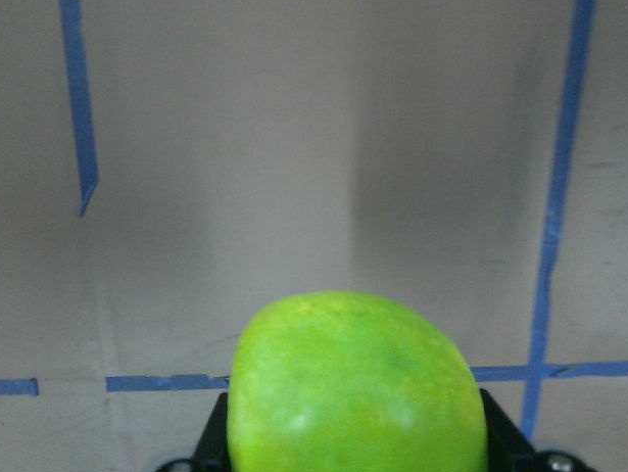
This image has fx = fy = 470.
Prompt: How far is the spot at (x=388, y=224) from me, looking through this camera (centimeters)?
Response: 24.9

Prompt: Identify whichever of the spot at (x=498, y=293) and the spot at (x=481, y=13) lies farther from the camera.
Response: spot at (x=498, y=293)

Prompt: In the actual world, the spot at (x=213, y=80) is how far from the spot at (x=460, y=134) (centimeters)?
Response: 12.5

